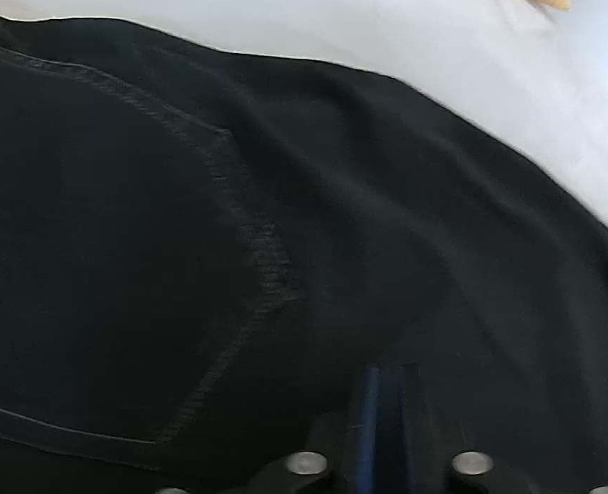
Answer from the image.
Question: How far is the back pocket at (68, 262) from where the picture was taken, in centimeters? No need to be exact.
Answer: Approx. 11 centimeters.

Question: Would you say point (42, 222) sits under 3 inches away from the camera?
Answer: No.

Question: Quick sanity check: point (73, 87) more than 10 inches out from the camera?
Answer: No.

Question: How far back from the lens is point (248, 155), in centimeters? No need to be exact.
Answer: Approx. 16 centimeters.

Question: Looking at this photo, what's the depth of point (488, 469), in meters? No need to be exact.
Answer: Approx. 0.07 meters.

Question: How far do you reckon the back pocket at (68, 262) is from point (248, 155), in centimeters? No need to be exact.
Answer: Approx. 7 centimeters.

